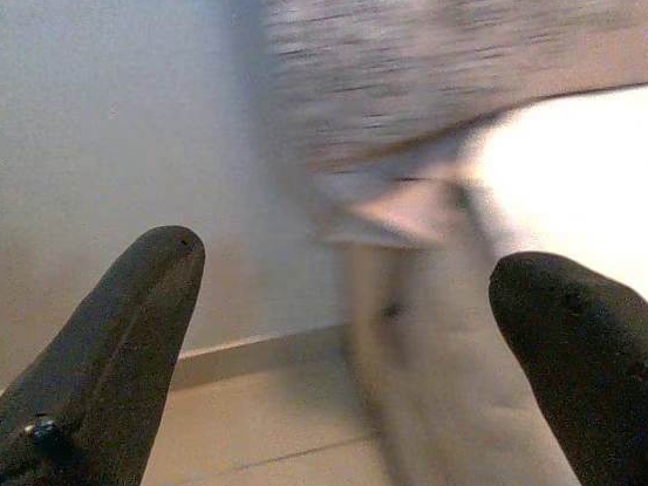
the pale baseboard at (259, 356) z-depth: 0.872 m.
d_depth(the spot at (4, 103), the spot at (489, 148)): 0.141 m.
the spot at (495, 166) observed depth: 0.360 m.
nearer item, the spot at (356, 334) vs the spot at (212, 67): The spot at (212, 67).
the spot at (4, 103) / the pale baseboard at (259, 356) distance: 0.566 m.
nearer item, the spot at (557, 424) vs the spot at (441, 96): The spot at (557, 424).
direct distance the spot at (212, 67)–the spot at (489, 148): 0.318 m.
